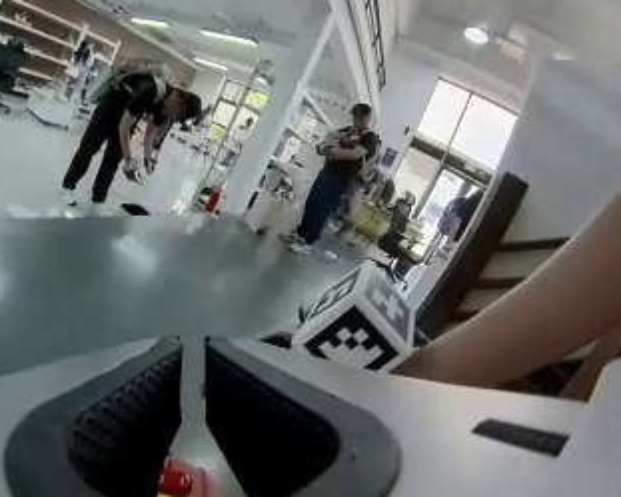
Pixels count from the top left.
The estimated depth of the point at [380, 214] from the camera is 5.04 metres.
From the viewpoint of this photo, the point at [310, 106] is 3.74 metres away.
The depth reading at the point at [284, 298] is 2.10 metres.
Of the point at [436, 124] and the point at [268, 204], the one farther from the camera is the point at [436, 124].
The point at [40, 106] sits 3.21 metres from the camera.
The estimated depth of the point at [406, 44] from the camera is 7.05 metres.
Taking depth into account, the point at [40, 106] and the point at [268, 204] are 4.24 metres apart.
